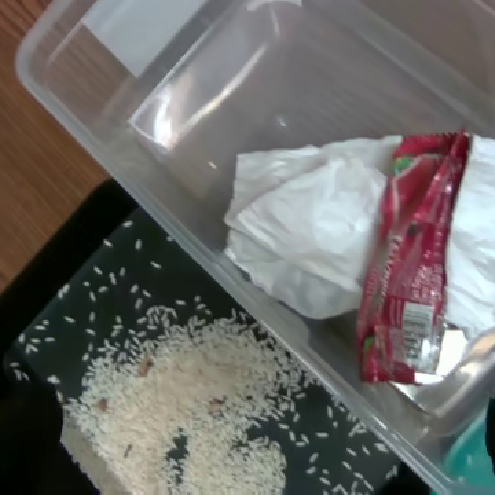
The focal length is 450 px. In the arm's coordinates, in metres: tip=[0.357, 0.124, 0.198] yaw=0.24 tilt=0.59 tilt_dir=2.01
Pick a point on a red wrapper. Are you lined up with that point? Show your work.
Red wrapper: pixel (402, 327)
Where the gripper would land: (304, 353)
Error right in the picture ≈ 0.049 m
Error up in the picture ≈ 0.011 m
Picture right, in the arm's axes = (cos(yaw), sin(yaw)) = (cos(0.24), sin(0.24)) = (0.971, 0.238)
Picture up, in the arm's axes = (-sin(yaw), cos(yaw)) = (-0.238, 0.971)
Move = error right · picture right + error up · picture up = 0.049 · (0.971, 0.238) + 0.011 · (-0.238, 0.971) = (0.045, 0.022) m
Target = tip + move = (0.357, 0.124) + (0.045, 0.022) = (0.402, 0.146) m
Length of the move = √(0.045² + 0.022²) = 0.050 m
Lined up (within 0.02 m)? 0.050 ≥ 0.02, so no
